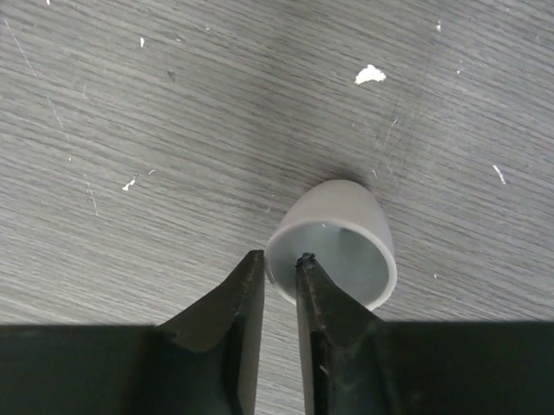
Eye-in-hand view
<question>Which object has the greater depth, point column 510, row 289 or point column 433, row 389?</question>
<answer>Point column 510, row 289</answer>
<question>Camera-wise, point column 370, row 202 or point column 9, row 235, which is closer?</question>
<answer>Point column 370, row 202</answer>
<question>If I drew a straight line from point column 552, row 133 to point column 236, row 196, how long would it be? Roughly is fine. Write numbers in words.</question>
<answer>Twelve centimetres</answer>
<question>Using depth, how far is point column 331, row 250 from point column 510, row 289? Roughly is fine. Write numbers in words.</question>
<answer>Nine centimetres</answer>
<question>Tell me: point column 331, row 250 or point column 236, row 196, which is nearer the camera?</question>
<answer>Point column 331, row 250</answer>
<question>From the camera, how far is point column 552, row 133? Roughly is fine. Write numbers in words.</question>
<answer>Fifteen centimetres</answer>
